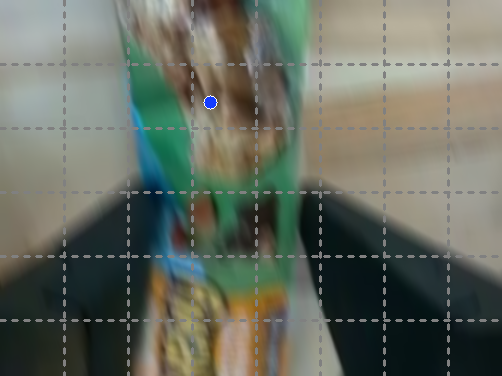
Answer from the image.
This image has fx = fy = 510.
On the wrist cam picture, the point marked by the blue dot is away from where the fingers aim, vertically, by 1.1 inches up.
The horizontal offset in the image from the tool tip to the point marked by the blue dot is 0.3 inches to the left.
